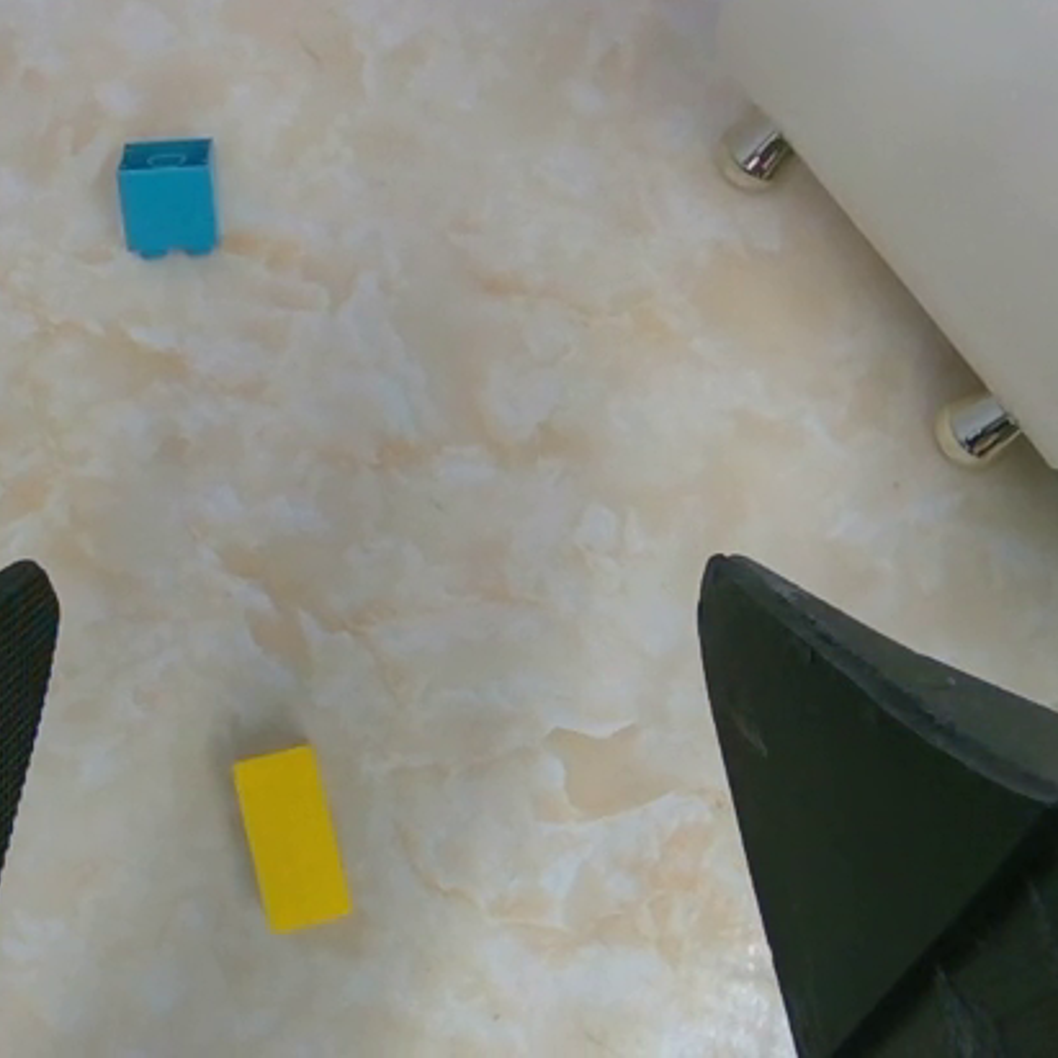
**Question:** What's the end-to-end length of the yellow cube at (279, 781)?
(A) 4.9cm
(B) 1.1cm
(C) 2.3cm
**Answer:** A

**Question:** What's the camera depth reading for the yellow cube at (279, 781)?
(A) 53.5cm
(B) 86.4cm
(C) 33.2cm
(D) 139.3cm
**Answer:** C

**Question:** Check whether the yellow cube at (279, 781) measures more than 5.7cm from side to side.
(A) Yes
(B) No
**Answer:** B

